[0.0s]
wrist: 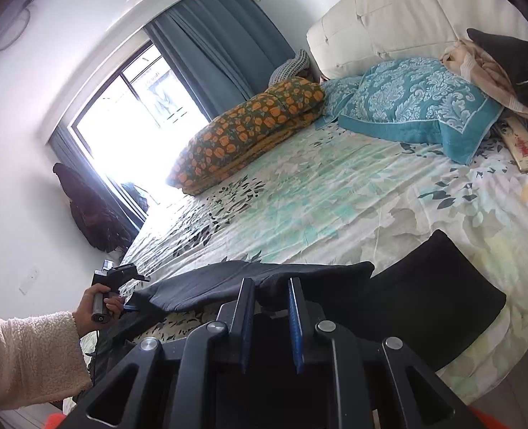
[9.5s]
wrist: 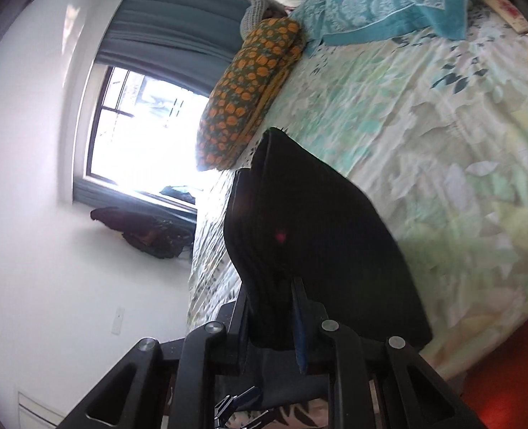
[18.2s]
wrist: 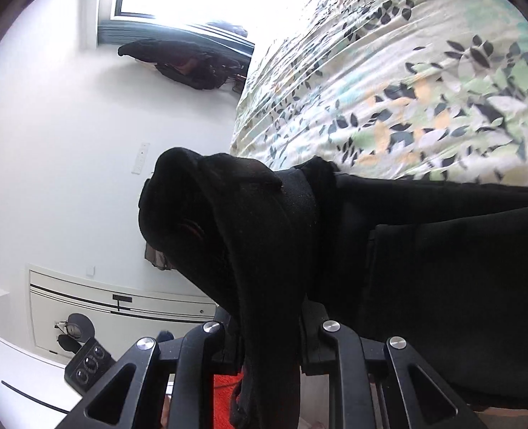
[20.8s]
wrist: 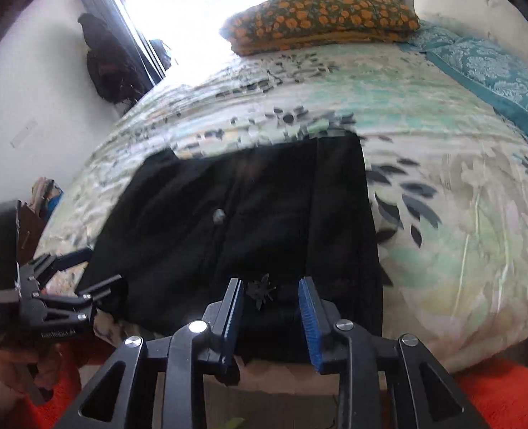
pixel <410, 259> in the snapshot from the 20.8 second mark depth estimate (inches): 6
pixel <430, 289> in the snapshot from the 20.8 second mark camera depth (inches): 5
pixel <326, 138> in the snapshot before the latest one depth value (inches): 14
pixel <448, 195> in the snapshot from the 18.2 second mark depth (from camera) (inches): 6
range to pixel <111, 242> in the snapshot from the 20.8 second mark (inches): 9
